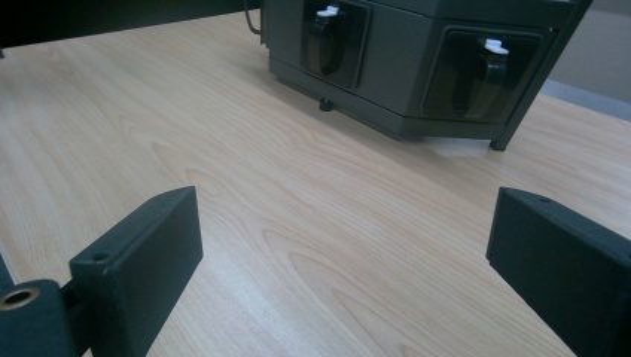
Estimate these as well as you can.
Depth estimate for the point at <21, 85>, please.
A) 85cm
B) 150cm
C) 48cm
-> C
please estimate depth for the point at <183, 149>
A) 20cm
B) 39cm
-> B
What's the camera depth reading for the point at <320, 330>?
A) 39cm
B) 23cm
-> B
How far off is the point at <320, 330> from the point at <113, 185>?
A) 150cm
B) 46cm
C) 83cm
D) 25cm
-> D
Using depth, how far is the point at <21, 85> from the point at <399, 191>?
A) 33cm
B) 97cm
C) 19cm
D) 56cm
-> D
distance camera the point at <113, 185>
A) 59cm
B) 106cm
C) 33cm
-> C
